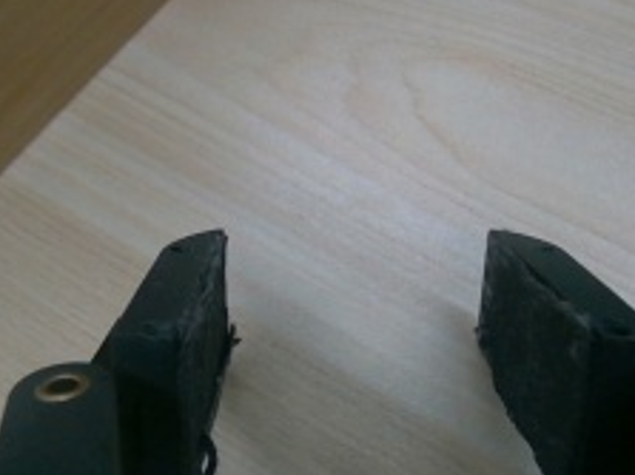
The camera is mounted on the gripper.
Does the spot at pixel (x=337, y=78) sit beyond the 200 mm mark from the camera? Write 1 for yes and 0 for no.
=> 0
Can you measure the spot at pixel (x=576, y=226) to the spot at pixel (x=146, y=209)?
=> Going straight from the spot at pixel (x=576, y=226) to the spot at pixel (x=146, y=209) covers 86 mm.
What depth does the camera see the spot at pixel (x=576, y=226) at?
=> The scene depth at the spot at pixel (x=576, y=226) is 121 mm.
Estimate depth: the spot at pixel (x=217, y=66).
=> From the lens, the spot at pixel (x=217, y=66) is about 146 mm away.
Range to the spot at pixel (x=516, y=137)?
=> The camera sees the spot at pixel (x=516, y=137) at a depth of 132 mm.
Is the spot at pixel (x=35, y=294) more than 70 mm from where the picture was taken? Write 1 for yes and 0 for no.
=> 1
